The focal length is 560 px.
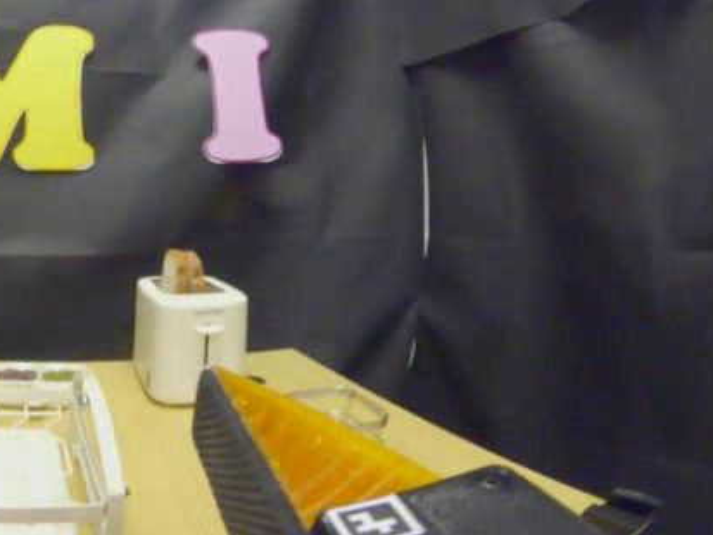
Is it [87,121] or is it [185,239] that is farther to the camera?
[185,239]

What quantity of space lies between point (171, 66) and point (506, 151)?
69.1cm

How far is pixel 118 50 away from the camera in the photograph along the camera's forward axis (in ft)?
2.93

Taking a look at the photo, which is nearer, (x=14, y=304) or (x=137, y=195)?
(x=14, y=304)

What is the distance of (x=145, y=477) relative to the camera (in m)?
0.46

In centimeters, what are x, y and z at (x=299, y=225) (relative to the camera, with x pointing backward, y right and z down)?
(-114.0, -11.9, -9.9)

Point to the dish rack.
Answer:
(85, 470)

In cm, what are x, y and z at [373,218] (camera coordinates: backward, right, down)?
(-121.4, 3.8, -11.7)

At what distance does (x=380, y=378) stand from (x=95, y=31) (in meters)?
1.04

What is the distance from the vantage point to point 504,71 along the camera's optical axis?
102.5 centimetres

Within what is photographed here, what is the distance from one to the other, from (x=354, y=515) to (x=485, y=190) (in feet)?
3.55

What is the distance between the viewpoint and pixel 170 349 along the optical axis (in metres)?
0.66

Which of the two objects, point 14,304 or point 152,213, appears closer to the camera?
point 14,304

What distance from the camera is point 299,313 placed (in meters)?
1.16

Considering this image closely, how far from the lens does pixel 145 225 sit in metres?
0.95

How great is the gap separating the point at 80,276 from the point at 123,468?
54.3cm

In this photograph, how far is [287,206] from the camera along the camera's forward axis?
112.0 centimetres

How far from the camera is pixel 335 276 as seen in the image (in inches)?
46.77
